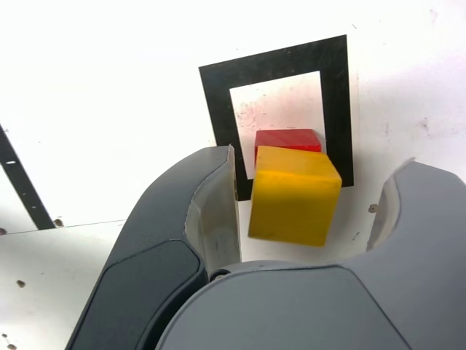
For the red cube at x=287, y=138 versus the yellow cube at x=294, y=196, closer to the camera is the yellow cube.
To fit around the yellow cube at x=294, y=196, the fingers should spread 1.6 in.
The real-world distance between the red cube at x=287, y=138 and the yellow cube at x=294, y=196 is approximately 2.4 in.
